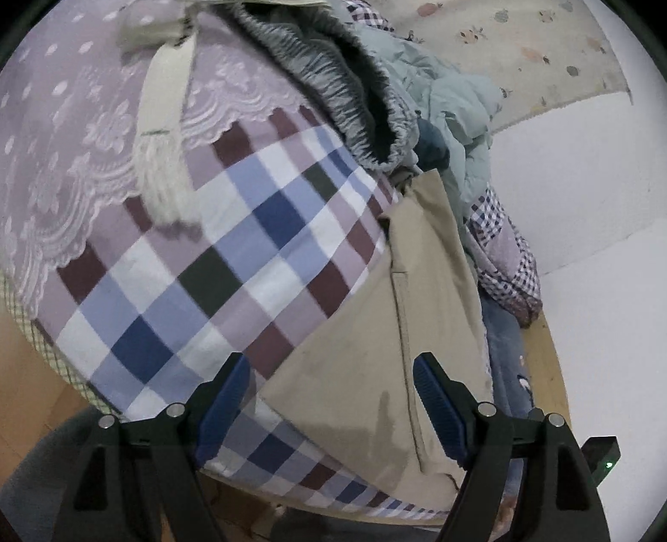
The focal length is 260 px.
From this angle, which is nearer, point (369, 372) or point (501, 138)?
point (369, 372)

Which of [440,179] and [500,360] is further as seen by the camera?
[500,360]

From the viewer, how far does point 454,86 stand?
54.0 cm

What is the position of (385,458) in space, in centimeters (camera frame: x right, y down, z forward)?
(4.5, 15.6, 17.7)

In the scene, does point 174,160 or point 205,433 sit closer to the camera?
point 205,433

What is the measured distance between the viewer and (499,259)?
99.9 cm

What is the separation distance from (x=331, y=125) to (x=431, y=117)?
0.46 meters

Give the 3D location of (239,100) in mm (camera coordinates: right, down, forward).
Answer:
(-53, -100, 123)

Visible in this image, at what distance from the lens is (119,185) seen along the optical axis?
0.08 meters

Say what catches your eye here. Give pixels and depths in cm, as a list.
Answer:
- elastic waistband (334, 75): 18.4 cm
- checked bed sheet (231, 264): 12.0 cm
- beige garment (369, 341): 17.3 cm

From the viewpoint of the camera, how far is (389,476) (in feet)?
0.59

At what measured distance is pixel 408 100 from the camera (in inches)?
19.04

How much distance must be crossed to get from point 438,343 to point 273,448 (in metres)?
0.20

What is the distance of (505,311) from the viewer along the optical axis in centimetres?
115.3

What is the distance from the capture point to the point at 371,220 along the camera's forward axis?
202 millimetres

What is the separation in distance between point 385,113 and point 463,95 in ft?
1.82

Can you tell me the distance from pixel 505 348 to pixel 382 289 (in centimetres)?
113.0

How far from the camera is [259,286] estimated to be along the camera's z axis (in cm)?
12.9
